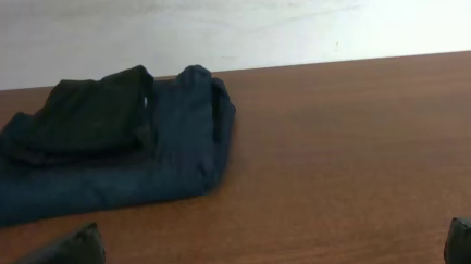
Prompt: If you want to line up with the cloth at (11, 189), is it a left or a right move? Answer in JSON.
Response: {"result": "left"}

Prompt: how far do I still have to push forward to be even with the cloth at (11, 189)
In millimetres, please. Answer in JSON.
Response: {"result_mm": 187}

